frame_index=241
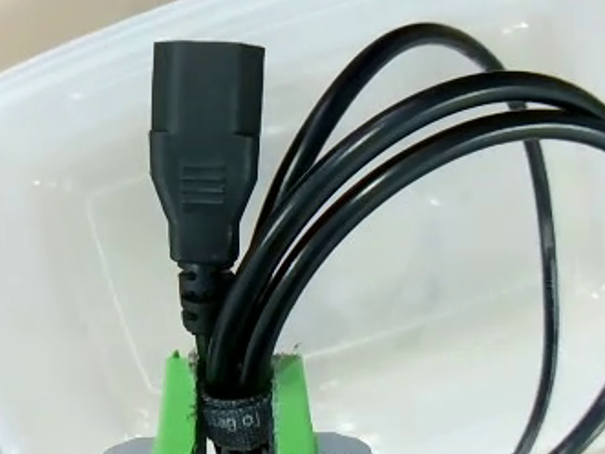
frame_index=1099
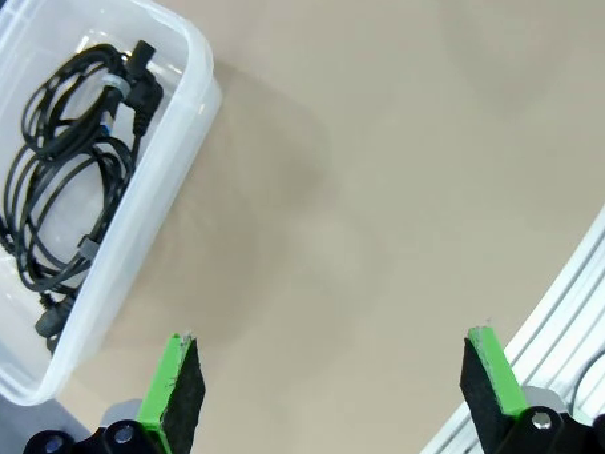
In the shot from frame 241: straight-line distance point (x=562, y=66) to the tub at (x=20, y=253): 289 millimeters
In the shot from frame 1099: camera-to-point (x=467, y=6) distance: 389 millimeters
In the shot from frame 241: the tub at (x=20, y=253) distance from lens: 316 millimeters
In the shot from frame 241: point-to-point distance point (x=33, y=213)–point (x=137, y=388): 111 millimeters
